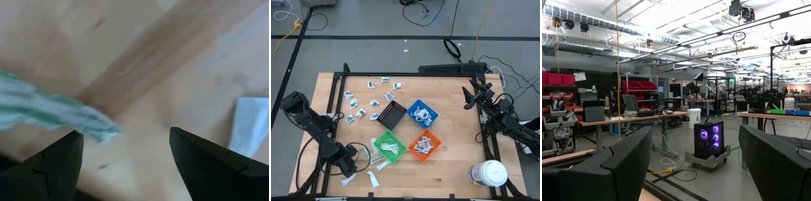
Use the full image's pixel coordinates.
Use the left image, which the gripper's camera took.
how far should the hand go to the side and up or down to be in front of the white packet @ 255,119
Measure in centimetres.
7.9 cm right, 0.9 cm up

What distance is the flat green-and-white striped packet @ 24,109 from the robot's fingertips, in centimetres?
approximately 5.9 cm

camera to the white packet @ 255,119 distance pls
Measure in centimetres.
approximately 10.8 cm

